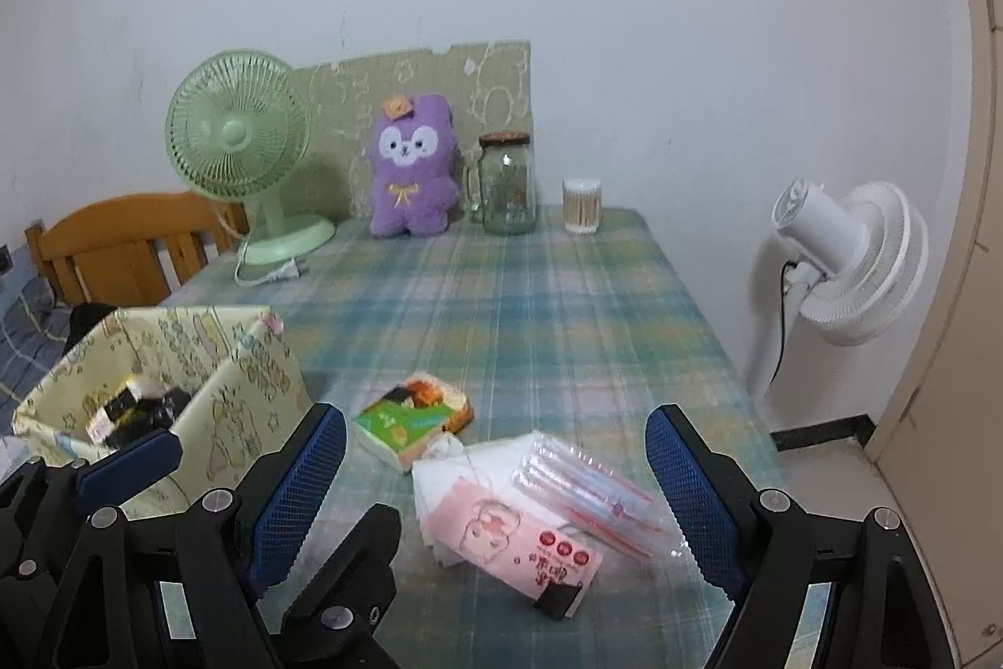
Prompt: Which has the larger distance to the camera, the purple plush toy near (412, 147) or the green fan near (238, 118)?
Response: That would be the purple plush toy.

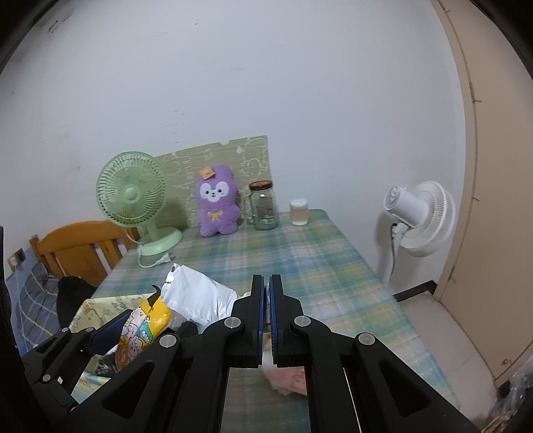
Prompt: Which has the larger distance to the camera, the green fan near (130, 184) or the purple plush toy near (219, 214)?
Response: That would be the purple plush toy.

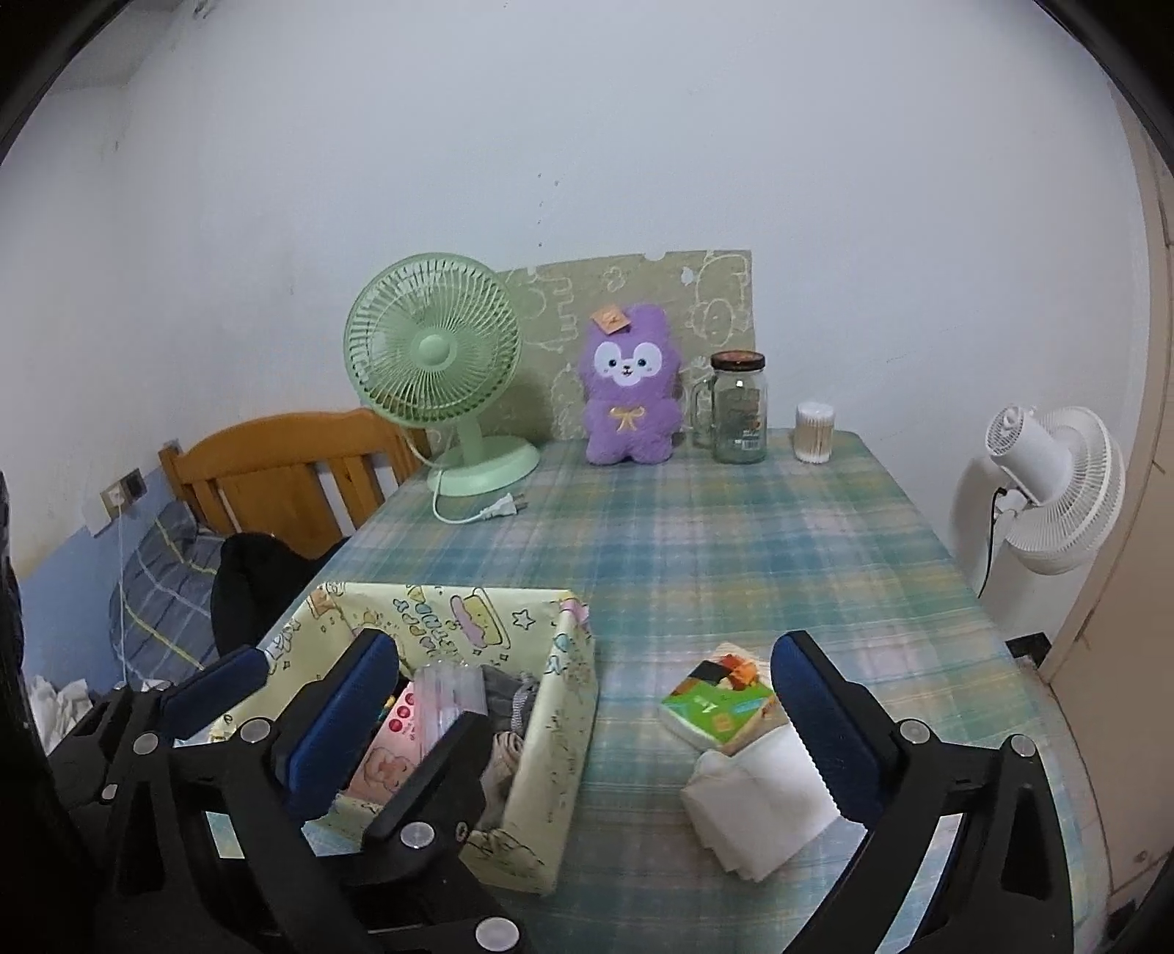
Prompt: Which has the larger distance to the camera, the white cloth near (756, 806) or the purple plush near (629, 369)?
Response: That would be the purple plush.

